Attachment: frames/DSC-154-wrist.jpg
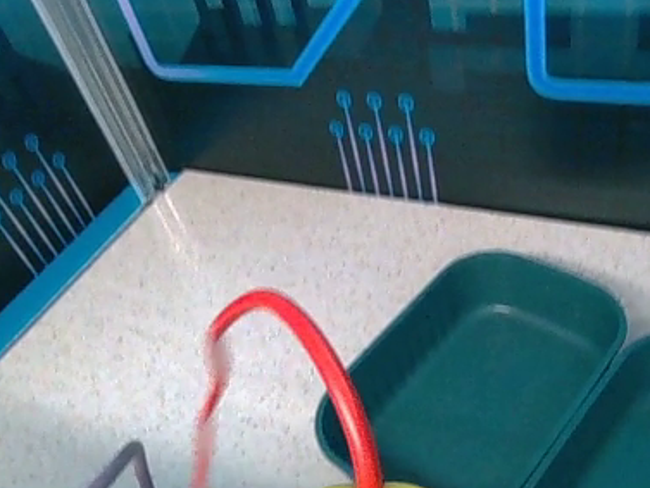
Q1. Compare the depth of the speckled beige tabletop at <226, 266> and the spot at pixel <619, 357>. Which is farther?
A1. When the speckled beige tabletop at <226, 266> and the spot at pixel <619, 357> are compared by camera distance, the farther is the speckled beige tabletop at <226, 266>.

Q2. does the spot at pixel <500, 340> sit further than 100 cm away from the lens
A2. No.

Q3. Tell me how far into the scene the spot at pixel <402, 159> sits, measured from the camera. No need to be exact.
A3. The scene depth at the spot at pixel <402, 159> is 75 cm.

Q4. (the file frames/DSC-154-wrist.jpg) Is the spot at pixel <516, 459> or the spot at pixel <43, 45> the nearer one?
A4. Checking the spot at pixel <516, 459> against the spot at pixel <43, 45>, the one with less depth is the spot at pixel <516, 459>.

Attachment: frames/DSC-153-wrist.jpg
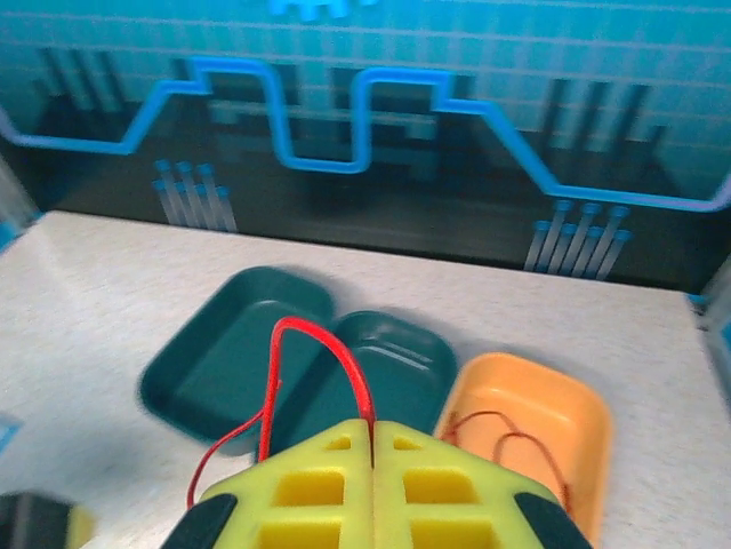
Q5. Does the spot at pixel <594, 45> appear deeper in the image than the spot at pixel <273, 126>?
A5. No.

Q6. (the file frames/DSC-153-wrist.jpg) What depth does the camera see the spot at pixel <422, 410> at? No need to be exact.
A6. The spot at pixel <422, 410> sits 54 cm from the camera.

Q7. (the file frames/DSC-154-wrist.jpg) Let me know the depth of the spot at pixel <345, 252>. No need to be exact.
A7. The spot at pixel <345, 252> appears at a camera distance of 74 cm.

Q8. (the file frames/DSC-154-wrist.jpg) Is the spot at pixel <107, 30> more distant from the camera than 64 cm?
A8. Yes.

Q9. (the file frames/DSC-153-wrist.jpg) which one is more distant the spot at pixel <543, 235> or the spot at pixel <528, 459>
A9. Of the spot at pixel <543, 235> and the spot at pixel <528, 459>, the more remote from the camera is the spot at pixel <543, 235>.

